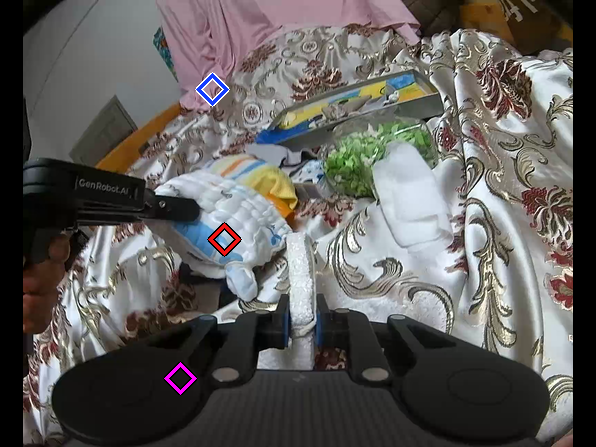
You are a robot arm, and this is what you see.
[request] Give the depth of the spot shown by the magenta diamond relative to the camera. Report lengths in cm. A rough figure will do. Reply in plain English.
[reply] Seen from the camera, the spot shown by the magenta diamond lies at a depth of 5 centimetres.
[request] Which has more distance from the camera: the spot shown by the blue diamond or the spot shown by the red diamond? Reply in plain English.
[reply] For the spot shown by the red diamond versus the spot shown by the blue diamond, the deeper object is the spot shown by the blue diamond.
